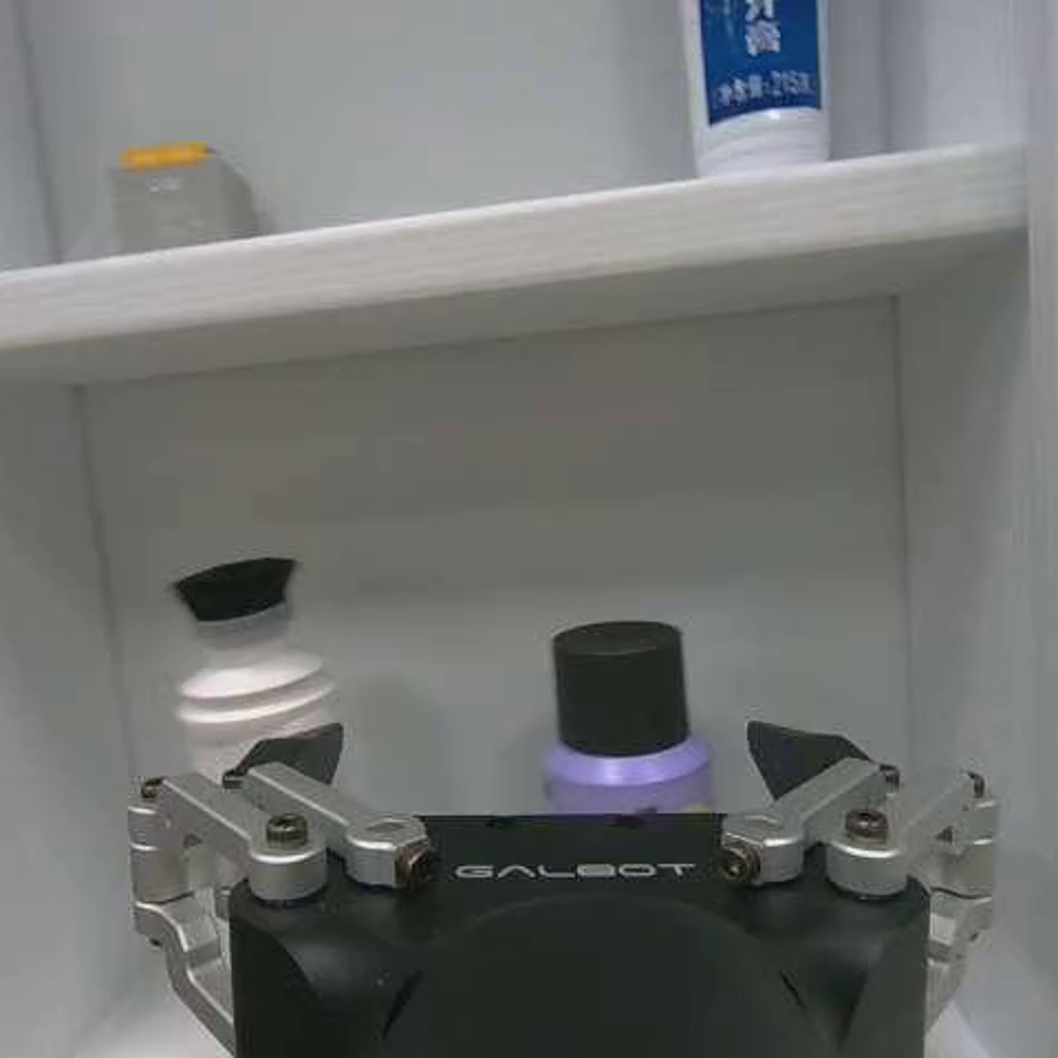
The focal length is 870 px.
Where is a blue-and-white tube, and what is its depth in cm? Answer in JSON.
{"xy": [757, 80], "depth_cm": 21.4}
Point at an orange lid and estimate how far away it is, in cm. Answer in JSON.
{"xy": [164, 155], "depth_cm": 24.3}
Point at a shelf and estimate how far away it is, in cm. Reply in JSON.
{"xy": [455, 254], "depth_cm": 17.9}
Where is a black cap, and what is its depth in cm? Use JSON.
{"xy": [622, 710], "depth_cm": 20.7}
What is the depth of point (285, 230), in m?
0.28
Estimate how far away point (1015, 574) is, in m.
0.18
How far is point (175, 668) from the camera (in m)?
0.29
